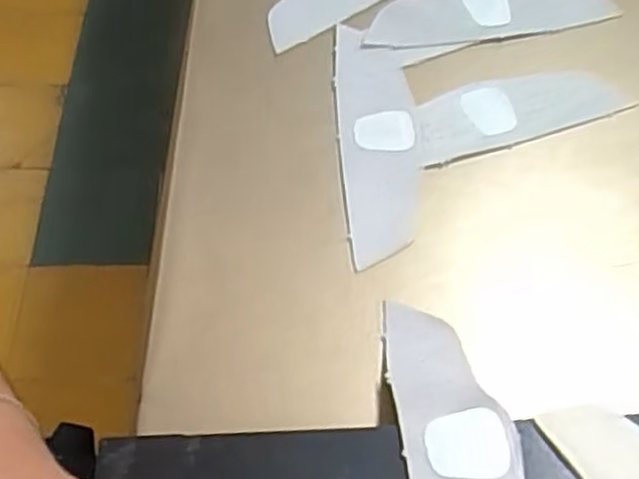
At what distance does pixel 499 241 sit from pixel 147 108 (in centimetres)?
113.0

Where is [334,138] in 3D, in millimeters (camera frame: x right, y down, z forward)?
(10, -66, 497)

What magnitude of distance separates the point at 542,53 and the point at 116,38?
3.989 feet

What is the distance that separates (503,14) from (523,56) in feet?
0.134

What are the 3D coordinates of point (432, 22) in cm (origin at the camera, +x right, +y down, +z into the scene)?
(8.2, -15.8, 55.0)

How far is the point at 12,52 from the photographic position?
1.517 metres

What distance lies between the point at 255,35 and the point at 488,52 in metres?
0.167

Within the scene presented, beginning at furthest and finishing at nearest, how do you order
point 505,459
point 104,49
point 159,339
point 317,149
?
point 104,49
point 317,149
point 159,339
point 505,459

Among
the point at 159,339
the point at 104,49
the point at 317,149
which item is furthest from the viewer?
the point at 104,49

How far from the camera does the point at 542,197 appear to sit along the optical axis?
47.5 cm

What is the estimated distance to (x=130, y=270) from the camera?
1268 mm

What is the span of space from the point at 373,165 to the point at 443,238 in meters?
0.066

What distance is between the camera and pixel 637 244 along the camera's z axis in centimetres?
45.7

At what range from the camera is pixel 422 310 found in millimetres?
437

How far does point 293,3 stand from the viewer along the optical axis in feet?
1.838

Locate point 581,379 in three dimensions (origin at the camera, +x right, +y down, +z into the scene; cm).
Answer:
(14.6, 7.8, 42.1)

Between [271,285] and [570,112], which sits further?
[570,112]

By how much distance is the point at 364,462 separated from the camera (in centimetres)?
36.7

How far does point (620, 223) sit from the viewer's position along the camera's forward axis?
463 millimetres

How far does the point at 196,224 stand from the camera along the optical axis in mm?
475

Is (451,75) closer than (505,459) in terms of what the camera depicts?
No

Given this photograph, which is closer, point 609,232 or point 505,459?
point 505,459

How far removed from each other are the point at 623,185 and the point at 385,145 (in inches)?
5.98
